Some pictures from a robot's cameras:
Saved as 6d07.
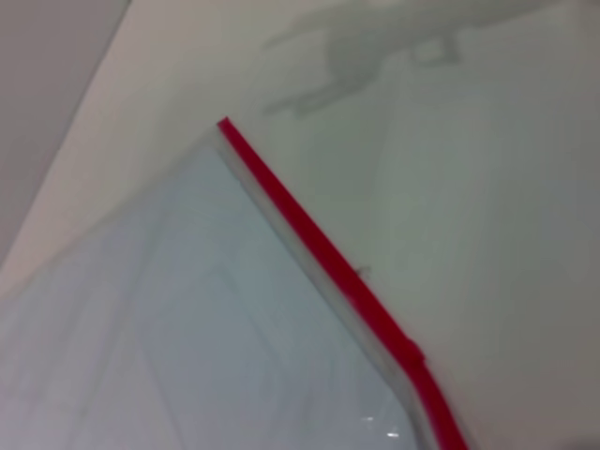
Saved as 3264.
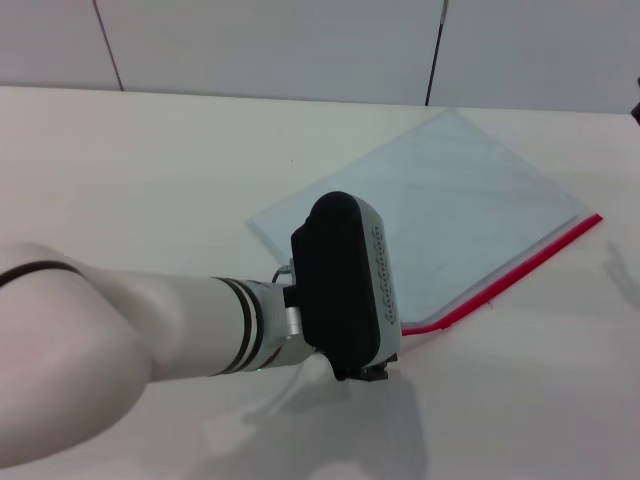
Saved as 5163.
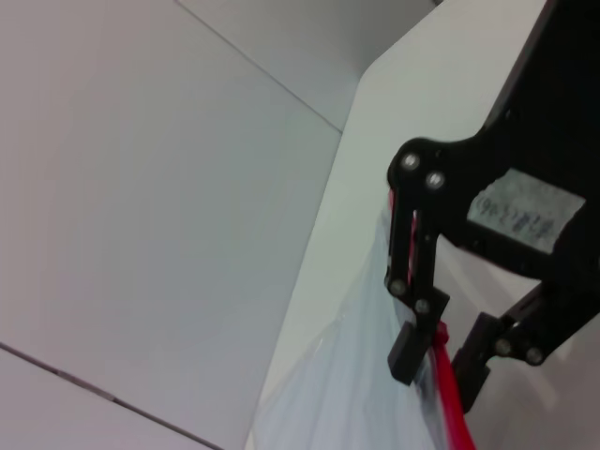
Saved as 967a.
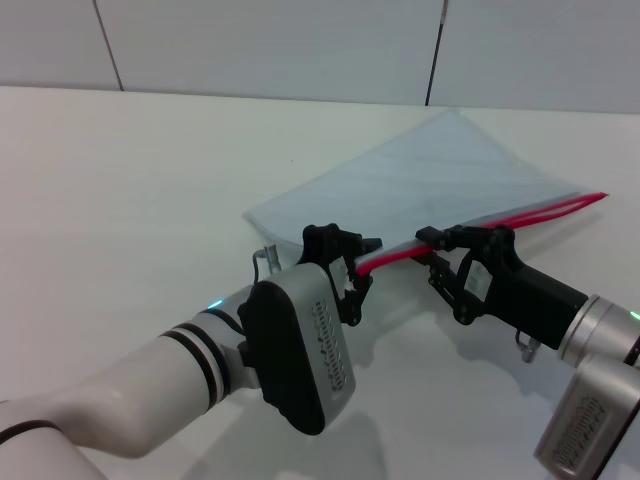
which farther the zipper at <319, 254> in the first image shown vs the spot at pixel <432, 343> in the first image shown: The zipper at <319, 254> in the first image shown.
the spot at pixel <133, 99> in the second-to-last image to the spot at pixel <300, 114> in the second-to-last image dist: 8.3 inches.
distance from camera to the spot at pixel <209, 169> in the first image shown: 15.2 inches.
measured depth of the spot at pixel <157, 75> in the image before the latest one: 22.6 inches.
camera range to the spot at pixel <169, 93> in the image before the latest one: 22.6 inches.
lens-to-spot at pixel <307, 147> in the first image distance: 13.8 inches.
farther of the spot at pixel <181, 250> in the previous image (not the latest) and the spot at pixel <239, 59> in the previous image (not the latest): The spot at pixel <239, 59> in the previous image (not the latest).
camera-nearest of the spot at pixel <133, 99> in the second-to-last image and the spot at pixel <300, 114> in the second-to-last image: The spot at pixel <133, 99> in the second-to-last image.
